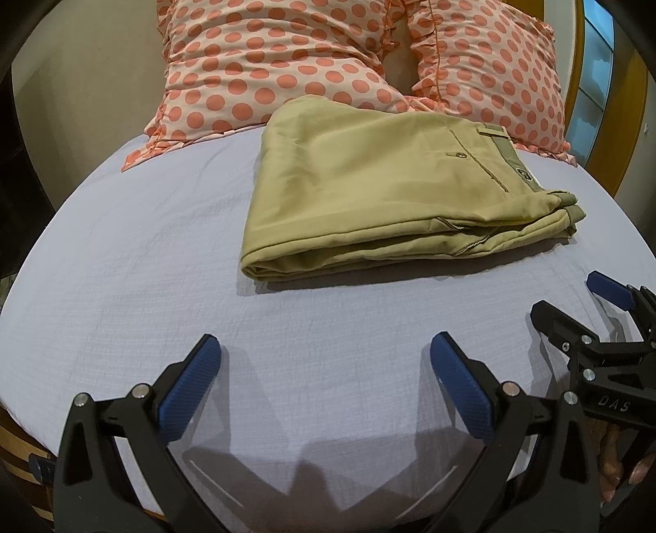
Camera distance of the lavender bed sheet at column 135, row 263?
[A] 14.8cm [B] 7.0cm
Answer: A
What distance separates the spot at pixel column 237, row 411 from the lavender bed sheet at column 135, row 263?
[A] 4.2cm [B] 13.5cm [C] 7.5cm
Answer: B
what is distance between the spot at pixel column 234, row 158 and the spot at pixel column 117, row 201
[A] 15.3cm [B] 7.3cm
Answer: A
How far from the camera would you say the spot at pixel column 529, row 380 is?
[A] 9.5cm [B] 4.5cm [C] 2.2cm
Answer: A
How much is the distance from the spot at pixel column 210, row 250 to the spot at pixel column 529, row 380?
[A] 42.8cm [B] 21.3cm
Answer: B
